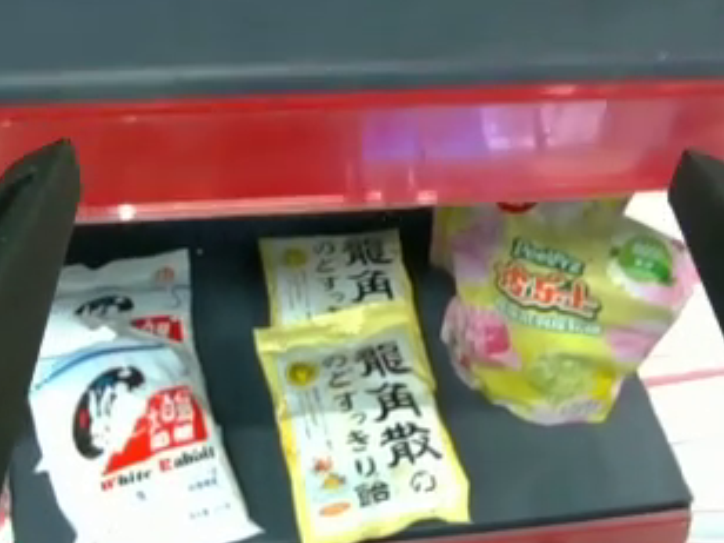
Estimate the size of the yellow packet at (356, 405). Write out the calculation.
True size: about 18.2 cm
Edges: (335, 314), (388, 535)
Apparent size = sqrt((388 - 335)^2 + (535 - 314)^2) = 227 px
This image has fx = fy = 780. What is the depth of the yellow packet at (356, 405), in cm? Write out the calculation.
Distance = focal length * true size / apparent size = 780 * 18.2 / 227 = 62.5 cm
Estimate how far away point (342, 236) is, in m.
0.715
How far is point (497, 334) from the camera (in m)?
0.583
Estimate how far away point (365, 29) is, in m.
0.267
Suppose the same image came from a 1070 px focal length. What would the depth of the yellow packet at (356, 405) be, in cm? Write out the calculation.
Distance = focal length * true size / apparent size = 1070 * 18.2 / 227 = 85.8 cm
